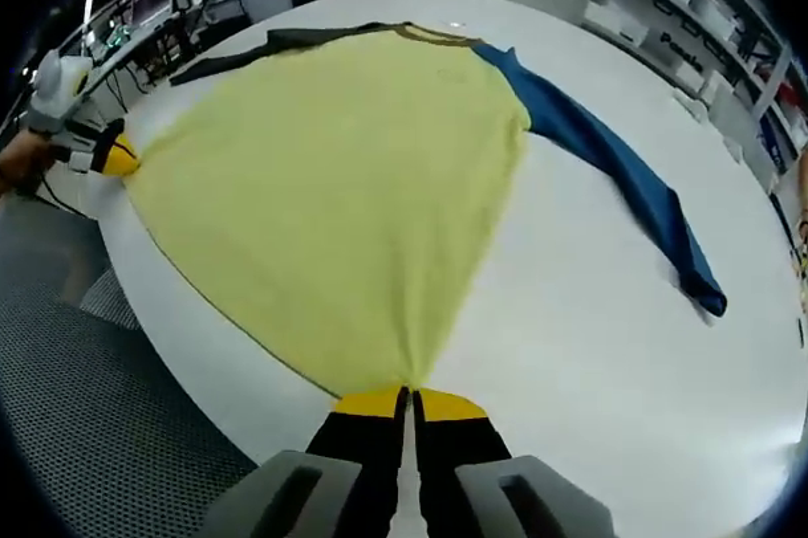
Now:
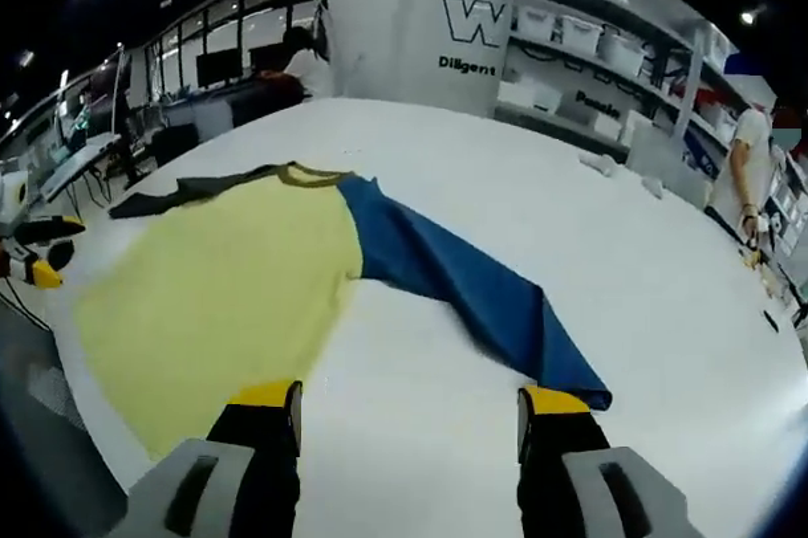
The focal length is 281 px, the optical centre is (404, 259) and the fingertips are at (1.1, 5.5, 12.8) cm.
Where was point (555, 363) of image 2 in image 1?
[696, 254]
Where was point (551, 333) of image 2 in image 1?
[688, 230]
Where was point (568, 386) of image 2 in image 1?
[704, 280]
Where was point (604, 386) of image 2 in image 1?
[721, 290]
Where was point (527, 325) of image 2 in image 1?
[670, 218]
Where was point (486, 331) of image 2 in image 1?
[649, 210]
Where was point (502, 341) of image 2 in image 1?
[660, 223]
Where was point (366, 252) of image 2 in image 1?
[531, 109]
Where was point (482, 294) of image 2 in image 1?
[639, 177]
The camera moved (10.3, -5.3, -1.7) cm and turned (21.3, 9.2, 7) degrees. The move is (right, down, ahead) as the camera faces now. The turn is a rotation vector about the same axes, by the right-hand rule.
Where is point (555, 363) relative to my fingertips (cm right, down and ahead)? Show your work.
Match in image 1: (696, 254)
Lens distortion: too large to triangulate
Depth ≈ 19.0 cm
Right of the camera ≈ 12.0 cm
Down from the camera ≈ 8.3 cm
Offset = (right, down, depth) - fingertips = (12.0, 8.3, 19.0) - (1.1, 5.5, 12.8) = (10.9, 2.8, 6.2) cm
Would closing now pinch that exact spot? no
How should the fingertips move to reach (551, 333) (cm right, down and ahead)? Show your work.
Match in image 1: (688, 230)
Lens distortion: too large to triangulate
Depth ≈ 21.7 cm
Right of the camera ≈ 12.9 cm
Down from the camera ≈ 6.5 cm
Offset = (right, down, depth) - fingertips = (12.9, 6.5, 21.7) - (1.1, 5.5, 12.8) = (11.8, 1.0, 8.9) cm
Would closing now pinch that exact spot? no
